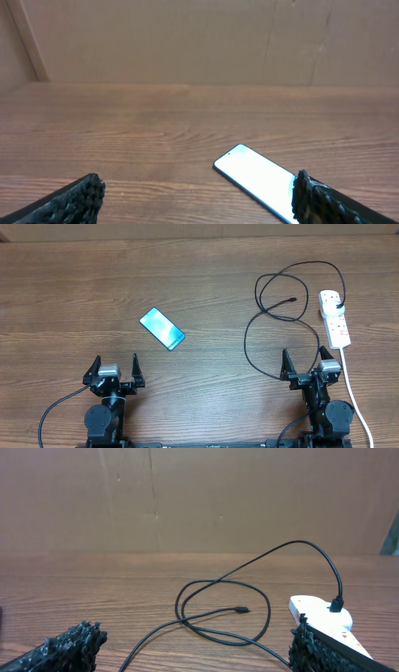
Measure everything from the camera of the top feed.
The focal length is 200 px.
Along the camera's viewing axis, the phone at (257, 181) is 29 centimetres out.
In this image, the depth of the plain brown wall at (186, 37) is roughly 56 centimetres.
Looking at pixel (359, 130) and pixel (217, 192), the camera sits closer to pixel (217, 192).
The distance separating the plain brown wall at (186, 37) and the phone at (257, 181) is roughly 42 centimetres.
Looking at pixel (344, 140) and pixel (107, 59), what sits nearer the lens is pixel (344, 140).
